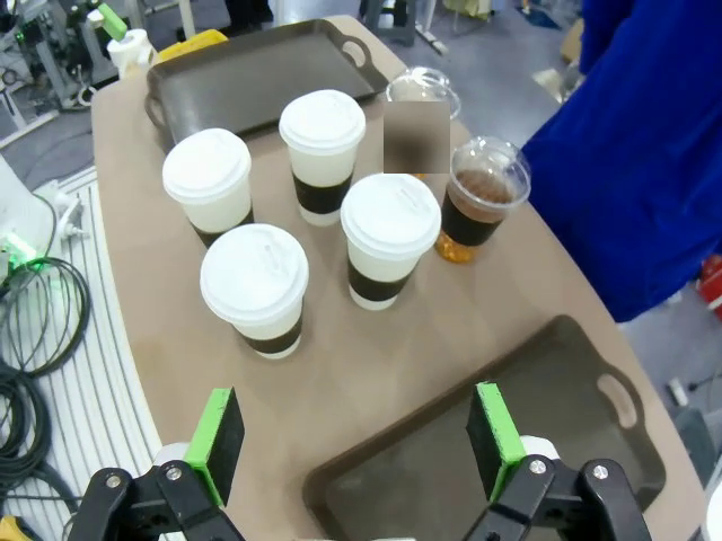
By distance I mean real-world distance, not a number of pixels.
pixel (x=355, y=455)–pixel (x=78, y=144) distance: 206.6 centimeters
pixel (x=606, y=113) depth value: 44.2 centimeters
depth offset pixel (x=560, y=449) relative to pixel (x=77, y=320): -15.9 centimeters
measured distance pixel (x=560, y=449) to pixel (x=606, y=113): 43.3 centimeters
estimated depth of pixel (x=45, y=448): 47.0 centimeters
